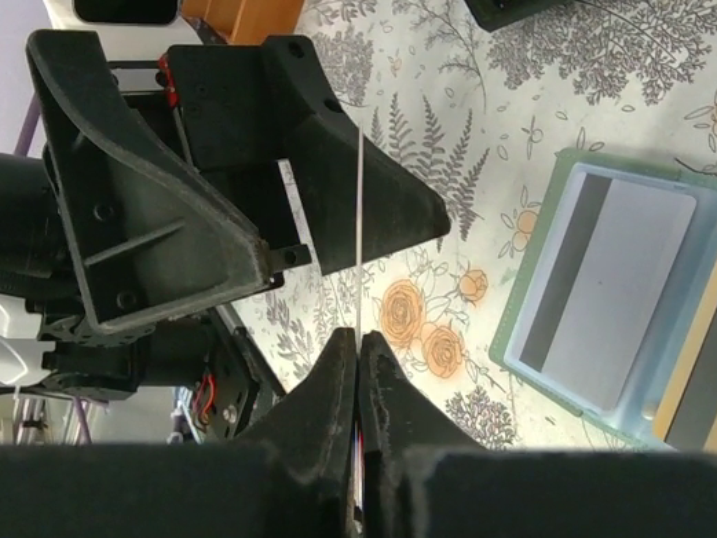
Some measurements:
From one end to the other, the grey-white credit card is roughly 8.5 cm.
